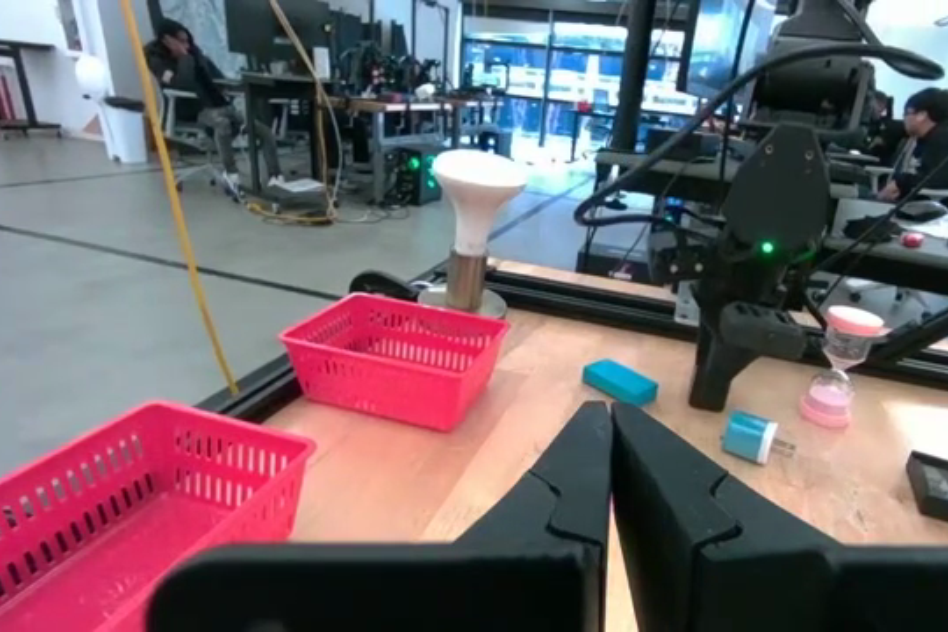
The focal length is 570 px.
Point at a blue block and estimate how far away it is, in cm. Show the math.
Pixel: (610, 376)
Edges: (586, 365), (654, 399)
Size in pixels = √((654 − 586)² + (399 − 365)²) = 76 px
True size ≈ 6.8 cm
Depth = focal length × true size / size in pixels = 570 × 6.8 / 76 = 51.0 cm
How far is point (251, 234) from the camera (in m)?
3.560
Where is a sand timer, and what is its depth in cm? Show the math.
Pixel: (855, 325)
Edges: (824, 426), (858, 310)
Size in pixels = √((858 − 824)² + (426 − 310)²) = 121 px
True size ≈ 10.4 cm
Depth = focal length × true size / size in pixels = 570 × 10.4 / 121 = 49.0 cm
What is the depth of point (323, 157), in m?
3.881
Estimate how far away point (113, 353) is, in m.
2.089
